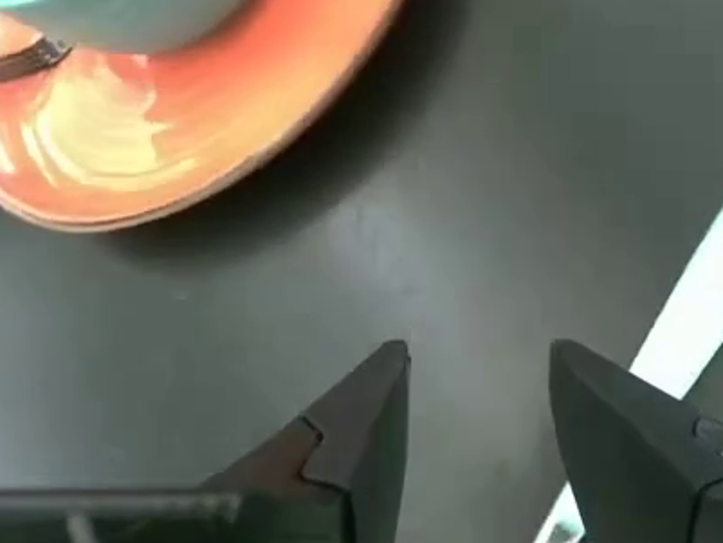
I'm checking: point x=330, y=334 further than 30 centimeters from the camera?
No.
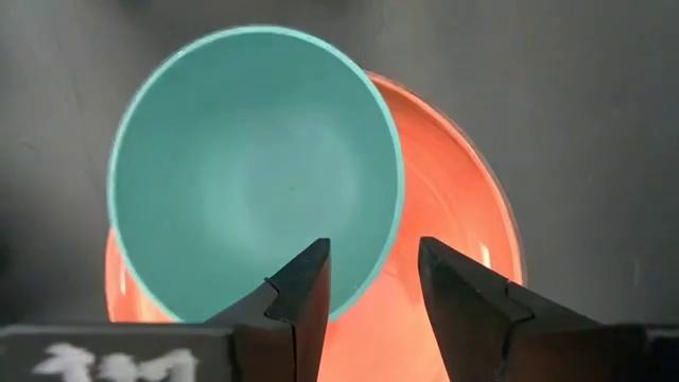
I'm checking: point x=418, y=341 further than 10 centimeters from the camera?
Yes.
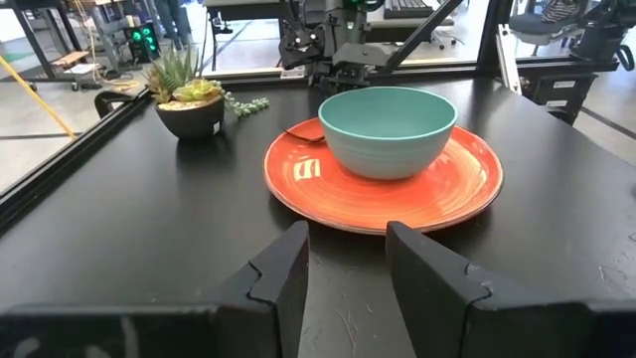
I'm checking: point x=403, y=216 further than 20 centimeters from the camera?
Yes.
